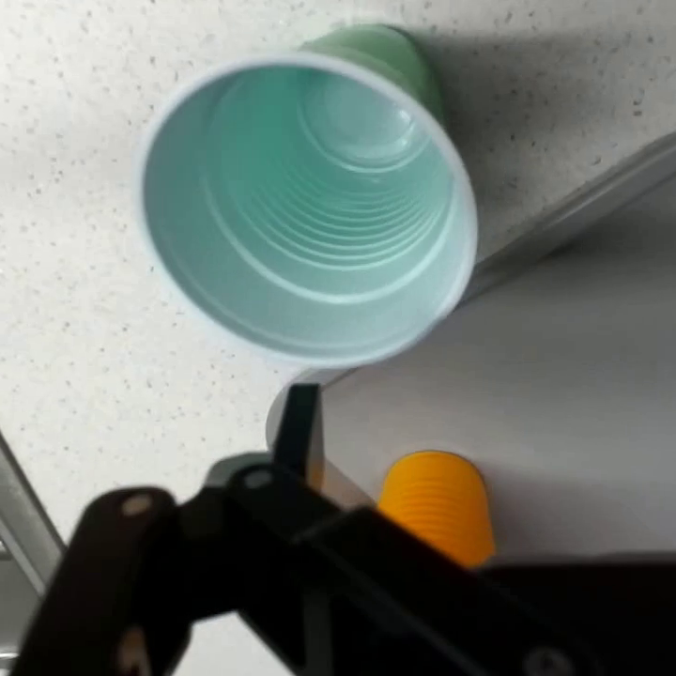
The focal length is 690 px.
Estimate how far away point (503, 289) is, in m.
0.319
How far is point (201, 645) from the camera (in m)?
0.526
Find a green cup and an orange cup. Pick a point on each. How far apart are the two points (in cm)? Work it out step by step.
Green cup: pixel (307, 207), depth ≈ 24.7 cm
Orange cup: pixel (432, 494), depth ≈ 35.4 cm
Difference in the image plane ≈ 14.0 cm
Depth difference = 35.4 − 24.7 = 10.7 cm
Distance = √(difference in the image plane² + depth difference²) = √(14.0² + 10.7²) = 17.6 cm
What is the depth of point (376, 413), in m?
0.370
